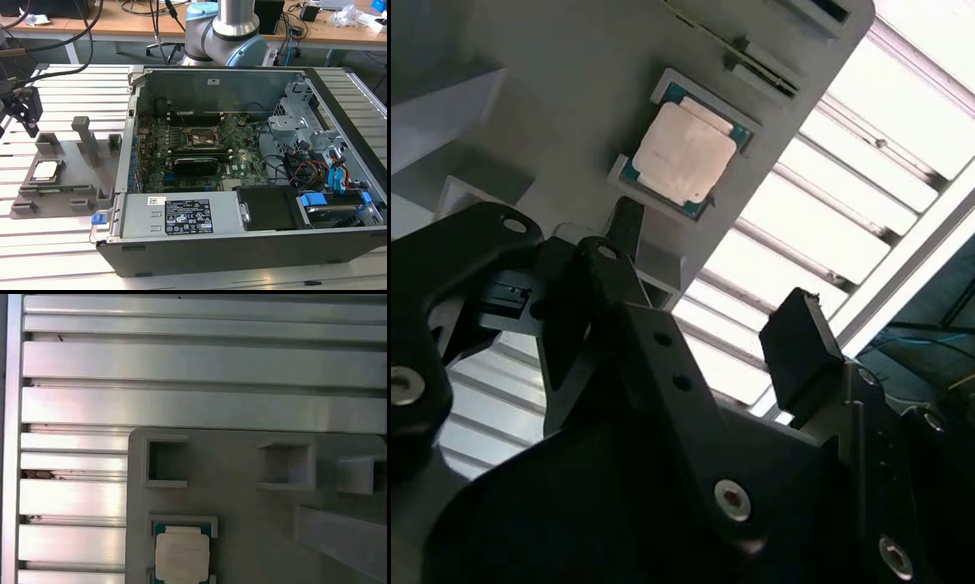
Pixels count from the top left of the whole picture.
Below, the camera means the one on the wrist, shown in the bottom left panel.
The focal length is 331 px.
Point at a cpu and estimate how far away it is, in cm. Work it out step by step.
Position in the image: (182, 557)
Opposite edges: (154, 556), (209, 557)
Apparent span = √((209 − 154)² + (557 − 556)²) = 55 px
True span ≈ 4.4 cm
Distance from the camera = focal length × true span ÷ apparent span = 331 × 4.4 ÷ 55 = 26.5 cm
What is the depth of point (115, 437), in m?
0.28
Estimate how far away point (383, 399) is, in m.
0.28
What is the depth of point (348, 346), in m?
0.28
